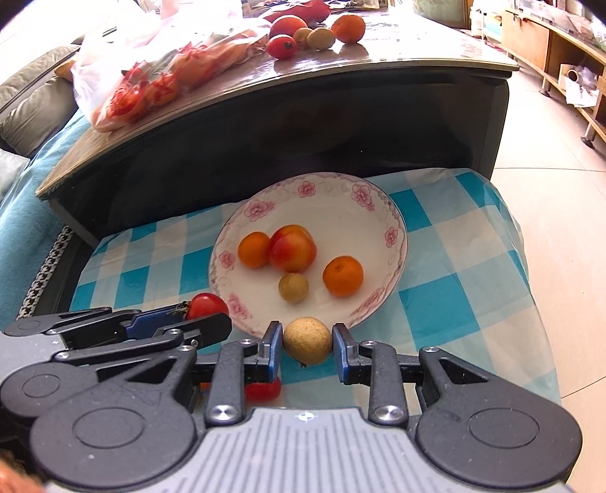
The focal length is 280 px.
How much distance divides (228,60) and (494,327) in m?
0.368

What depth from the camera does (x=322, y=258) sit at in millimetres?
265

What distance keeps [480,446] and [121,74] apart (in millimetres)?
395

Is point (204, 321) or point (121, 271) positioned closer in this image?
point (204, 321)

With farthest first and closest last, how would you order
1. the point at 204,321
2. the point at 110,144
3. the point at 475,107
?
the point at 110,144
the point at 475,107
the point at 204,321

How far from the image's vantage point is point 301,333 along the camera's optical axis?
131 mm

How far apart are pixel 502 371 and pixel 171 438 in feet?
0.724

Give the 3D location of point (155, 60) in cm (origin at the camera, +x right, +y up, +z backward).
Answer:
(-15.8, 21.4, -20.8)

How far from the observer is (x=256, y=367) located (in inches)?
3.65

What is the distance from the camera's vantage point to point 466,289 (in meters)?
0.211

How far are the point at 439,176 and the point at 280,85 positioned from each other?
0.651 ft

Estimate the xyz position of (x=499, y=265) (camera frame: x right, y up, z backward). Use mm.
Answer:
(172, -1, -208)

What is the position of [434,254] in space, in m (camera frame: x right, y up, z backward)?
(0.118, 0.008, -0.239)

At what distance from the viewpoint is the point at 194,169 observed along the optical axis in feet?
0.977

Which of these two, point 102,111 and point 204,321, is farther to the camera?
point 102,111

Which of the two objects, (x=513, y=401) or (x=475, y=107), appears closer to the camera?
(x=513, y=401)

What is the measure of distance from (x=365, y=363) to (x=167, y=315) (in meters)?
0.134

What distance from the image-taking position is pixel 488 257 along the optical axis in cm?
21.6

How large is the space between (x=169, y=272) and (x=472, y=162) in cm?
38.7

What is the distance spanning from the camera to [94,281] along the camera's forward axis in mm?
342

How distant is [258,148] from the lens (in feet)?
0.913

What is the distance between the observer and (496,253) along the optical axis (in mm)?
214

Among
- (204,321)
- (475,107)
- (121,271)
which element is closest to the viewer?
(204,321)
